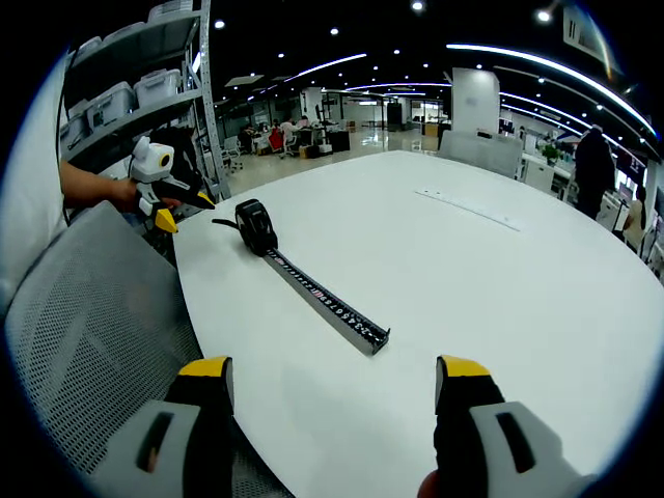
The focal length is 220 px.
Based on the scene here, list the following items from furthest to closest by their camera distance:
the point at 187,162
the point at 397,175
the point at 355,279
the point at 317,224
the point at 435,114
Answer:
the point at 435,114 > the point at 187,162 > the point at 397,175 > the point at 317,224 > the point at 355,279

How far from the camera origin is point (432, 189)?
57.1cm

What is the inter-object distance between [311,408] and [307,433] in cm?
2.6

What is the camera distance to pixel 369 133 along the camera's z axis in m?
5.177

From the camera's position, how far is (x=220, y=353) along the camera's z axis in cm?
21.1

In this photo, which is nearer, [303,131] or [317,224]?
[317,224]

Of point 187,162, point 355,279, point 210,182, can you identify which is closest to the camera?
point 355,279

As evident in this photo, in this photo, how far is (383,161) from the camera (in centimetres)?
86.8

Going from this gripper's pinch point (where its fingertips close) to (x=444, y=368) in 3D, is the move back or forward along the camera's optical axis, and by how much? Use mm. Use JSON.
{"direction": "back", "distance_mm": 34}

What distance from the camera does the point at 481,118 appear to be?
372.2 cm

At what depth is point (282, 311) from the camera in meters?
0.261

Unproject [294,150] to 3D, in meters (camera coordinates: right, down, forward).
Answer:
(-0.962, -2.426, 4.595)

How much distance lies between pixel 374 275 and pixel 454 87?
6185 millimetres

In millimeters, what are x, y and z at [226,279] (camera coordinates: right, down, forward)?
(-174, 37, 318)

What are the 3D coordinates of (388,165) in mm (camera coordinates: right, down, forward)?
(209, -361, 805)

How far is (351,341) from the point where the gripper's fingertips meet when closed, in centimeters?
10.0

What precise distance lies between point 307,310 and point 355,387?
0.368 feet

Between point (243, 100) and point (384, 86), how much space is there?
4.116 meters

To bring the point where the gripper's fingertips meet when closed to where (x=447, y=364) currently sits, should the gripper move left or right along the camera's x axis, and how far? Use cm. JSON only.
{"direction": "right", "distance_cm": 5.4}

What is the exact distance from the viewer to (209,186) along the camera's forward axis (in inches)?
38.74

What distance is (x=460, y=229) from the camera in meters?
0.385

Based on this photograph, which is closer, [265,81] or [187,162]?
[187,162]

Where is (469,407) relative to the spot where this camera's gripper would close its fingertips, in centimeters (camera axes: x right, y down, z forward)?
(5.0, -0.1, -6.5)

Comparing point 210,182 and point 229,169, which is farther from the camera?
point 229,169

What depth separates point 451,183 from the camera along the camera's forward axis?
619 millimetres

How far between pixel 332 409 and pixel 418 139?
6.085 metres

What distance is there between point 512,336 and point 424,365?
0.411 feet
